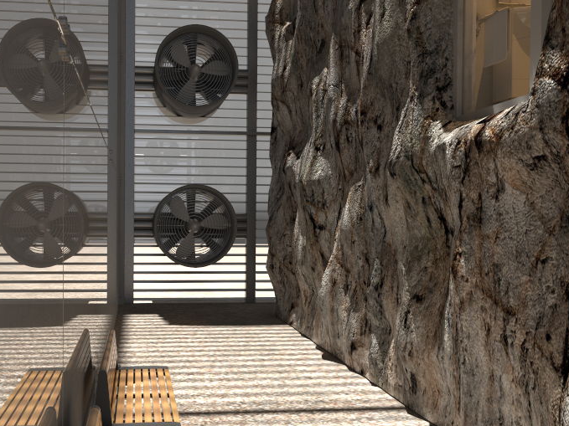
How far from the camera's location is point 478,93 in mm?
6398

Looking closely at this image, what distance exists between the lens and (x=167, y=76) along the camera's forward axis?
15152 millimetres

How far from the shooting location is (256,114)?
15.7m

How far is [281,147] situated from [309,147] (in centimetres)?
298

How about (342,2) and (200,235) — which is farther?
(200,235)

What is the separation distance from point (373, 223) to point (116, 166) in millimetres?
4946

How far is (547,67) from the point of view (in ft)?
15.7

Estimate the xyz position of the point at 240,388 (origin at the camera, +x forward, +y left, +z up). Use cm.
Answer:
(764, 46, -182)

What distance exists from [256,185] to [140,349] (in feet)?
21.4

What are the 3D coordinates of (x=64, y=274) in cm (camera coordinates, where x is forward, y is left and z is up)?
(321, 97, -27)

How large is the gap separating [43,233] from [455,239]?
4.18 m

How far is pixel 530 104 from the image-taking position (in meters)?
4.88

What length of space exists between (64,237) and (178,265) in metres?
12.4

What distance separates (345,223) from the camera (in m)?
8.96

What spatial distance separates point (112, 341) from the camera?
228 inches

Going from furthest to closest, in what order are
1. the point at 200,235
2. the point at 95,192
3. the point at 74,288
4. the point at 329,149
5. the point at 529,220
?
the point at 200,235
the point at 329,149
the point at 95,192
the point at 529,220
the point at 74,288

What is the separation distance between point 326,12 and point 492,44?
4.37 meters

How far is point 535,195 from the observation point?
500 centimetres

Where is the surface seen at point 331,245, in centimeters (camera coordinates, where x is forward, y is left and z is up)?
(990, -62, -43)

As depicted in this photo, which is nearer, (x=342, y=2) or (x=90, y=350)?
(x=90, y=350)

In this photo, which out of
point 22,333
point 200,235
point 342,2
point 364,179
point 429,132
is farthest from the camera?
point 200,235

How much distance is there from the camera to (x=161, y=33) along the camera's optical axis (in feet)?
50.9

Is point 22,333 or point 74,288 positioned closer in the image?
point 22,333
